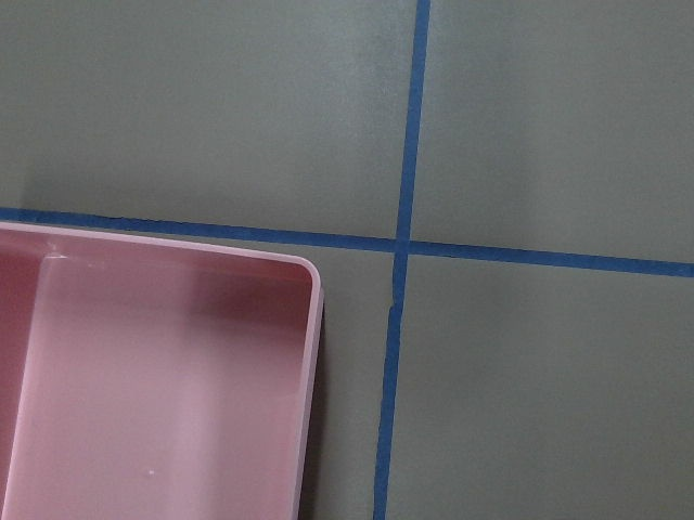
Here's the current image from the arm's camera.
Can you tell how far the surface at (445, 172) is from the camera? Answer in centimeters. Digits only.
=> 37.9
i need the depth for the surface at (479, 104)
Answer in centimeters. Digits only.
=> 38.2
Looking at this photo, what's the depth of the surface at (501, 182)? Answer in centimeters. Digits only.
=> 37.6
